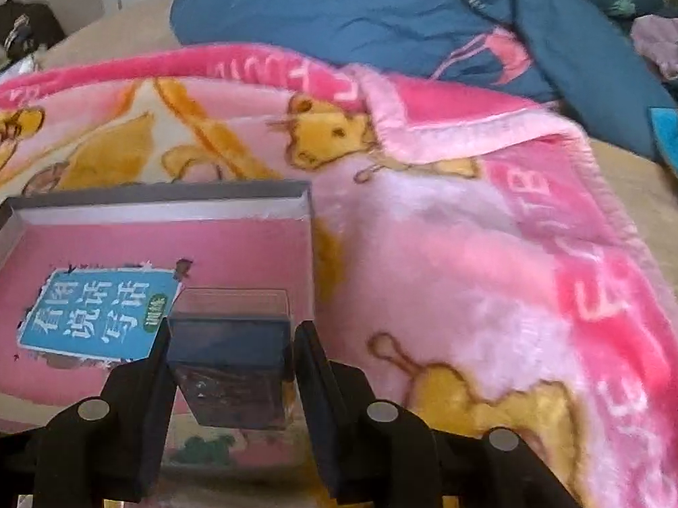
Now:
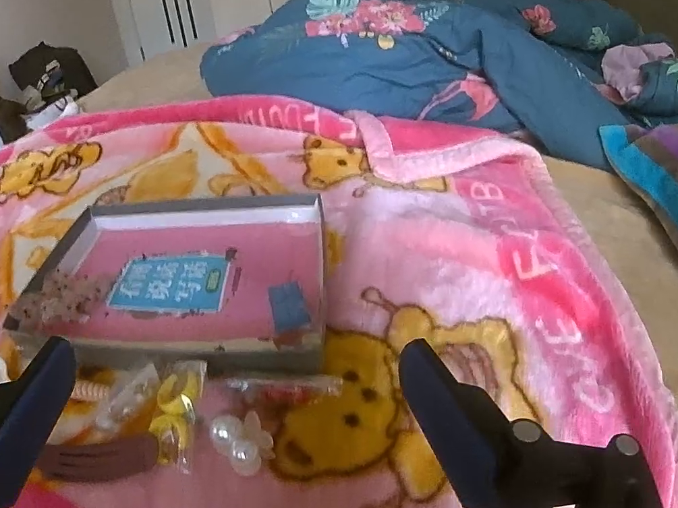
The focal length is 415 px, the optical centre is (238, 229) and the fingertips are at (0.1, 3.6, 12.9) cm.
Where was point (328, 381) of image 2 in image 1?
out of view
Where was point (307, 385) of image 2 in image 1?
out of view
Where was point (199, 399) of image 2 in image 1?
out of view
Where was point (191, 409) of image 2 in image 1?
out of view
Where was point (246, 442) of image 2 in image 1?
out of view
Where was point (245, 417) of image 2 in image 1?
out of view
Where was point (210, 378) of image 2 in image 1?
[134, 499]
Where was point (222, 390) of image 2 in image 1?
out of view
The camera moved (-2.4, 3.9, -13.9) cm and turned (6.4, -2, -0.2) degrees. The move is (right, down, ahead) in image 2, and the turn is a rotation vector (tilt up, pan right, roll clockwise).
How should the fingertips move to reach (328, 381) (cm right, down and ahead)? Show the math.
Same point in image 1: out of view, so can't triangulate
Estimated depth: about 27.6 cm
Right of the camera: about 6.4 cm
Down from the camera: about 10.8 cm
Offset = (right, down, depth) - fingertips = (6.4, 10.8, 27.6) - (0.1, 3.6, 12.9) = (6.3, 7.2, 14.7) cm
Between the fingers? no
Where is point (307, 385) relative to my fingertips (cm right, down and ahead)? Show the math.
Same point in image 1: out of view, so can't triangulate
Estimated depth: about 27.9 cm
Right of the camera: about 5.0 cm
Down from the camera: about 11.1 cm
Offset = (right, down, depth) - fingertips = (5.0, 11.1, 27.9) - (0.1, 3.6, 12.9) = (4.9, 7.5, 15.0) cm
Between the fingers? no
